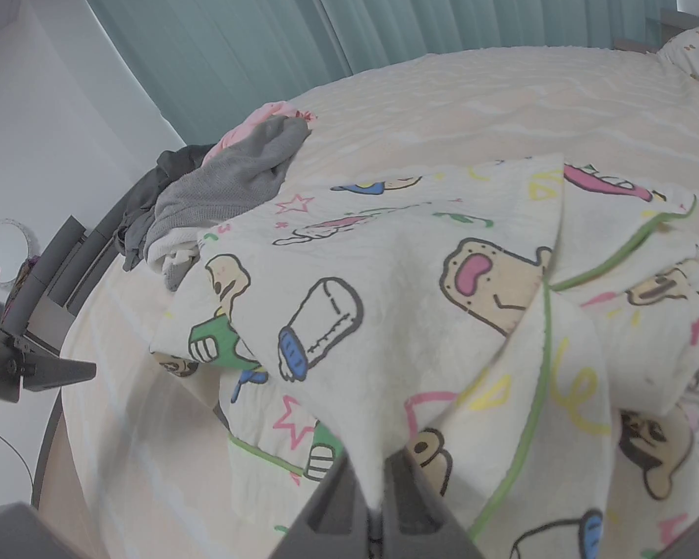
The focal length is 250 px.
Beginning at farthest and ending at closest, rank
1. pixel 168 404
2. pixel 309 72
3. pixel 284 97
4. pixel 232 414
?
pixel 284 97
pixel 309 72
pixel 168 404
pixel 232 414

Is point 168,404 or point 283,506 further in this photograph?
point 168,404

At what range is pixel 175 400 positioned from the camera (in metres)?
0.163

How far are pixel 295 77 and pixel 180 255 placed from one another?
5.034ft

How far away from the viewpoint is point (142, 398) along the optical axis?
0.595ft

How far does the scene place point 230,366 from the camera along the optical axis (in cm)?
10.8

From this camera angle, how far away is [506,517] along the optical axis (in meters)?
0.051

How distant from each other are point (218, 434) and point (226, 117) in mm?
2161

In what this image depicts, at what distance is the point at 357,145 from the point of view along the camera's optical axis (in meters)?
0.314

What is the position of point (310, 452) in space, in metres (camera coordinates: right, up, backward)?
(-0.017, -0.069, -0.089)

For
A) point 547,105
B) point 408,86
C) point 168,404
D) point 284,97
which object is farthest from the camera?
point 284,97

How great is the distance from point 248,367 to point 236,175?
275mm

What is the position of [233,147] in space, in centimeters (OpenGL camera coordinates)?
(-18.1, 20.6, -35.7)

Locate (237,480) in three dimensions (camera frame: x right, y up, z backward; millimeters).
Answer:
(-58, -98, -98)

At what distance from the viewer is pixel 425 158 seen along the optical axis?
0.228 m

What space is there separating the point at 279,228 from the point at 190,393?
14.4cm

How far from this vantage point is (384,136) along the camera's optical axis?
0.298 meters

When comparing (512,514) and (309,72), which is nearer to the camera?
(512,514)

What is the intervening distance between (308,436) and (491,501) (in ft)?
0.244

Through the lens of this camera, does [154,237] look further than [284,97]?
No

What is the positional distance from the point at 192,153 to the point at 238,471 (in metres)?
0.709

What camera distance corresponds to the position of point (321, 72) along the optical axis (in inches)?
47.97

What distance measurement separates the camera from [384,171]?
0.790ft
